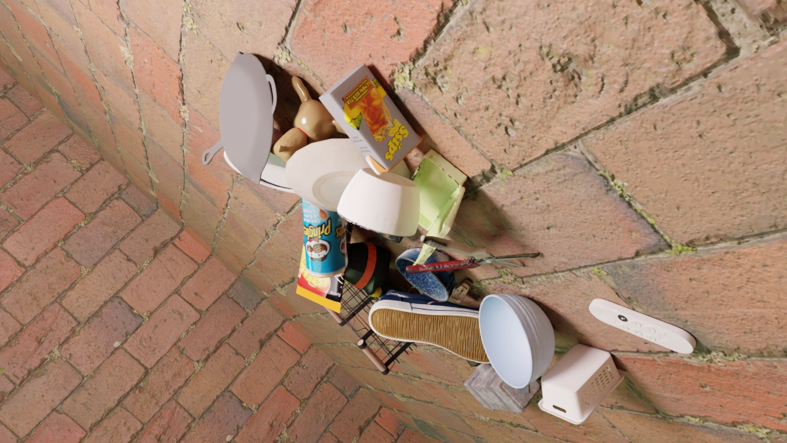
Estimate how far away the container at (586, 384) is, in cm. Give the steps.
Opposite edges: (608, 351), (549, 413)
True size parallel to the image plane: about 13.1 cm
Size in the image = sqrt((608 - 549)^2 + (413 - 351)^2) = 86 px
Focal length: about 560 px
Distance from the camera = focal length * true size / size in the image = 560 * 13.1 / 86 = 85.3 cm
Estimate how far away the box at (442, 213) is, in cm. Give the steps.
Opposite edges: (451, 164), (415, 263)
True size parallel to the image plane: about 15.4 cm
Size in the image = sqrt((451 - 415)^2 + (263 - 164)^2) = 105 px
Distance from the camera = focal length * true size / size in the image = 560 * 15.4 / 105 = 82.1 cm
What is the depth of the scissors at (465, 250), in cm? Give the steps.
Opposite edges: (406, 266), (522, 265)
True size parallel to the image plane: about 16.0 cm
Size in the image = sqrt((522 - 406)^2 + (266 - 265)^2) = 116 px
Distance from the camera = focal length * true size / size in the image = 560 * 16.0 / 116 = 77.2 cm
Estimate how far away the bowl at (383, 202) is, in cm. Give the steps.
Opposite edges: (342, 193), (419, 217)
True size parallel to the image plane: about 11.0 cm
Size in the image = sqrt((419 - 342)^2 + (217 - 193)^2) = 81 px
Distance from the camera = focal length * true size / size in the image = 560 * 11.0 / 81 = 76.0 cm
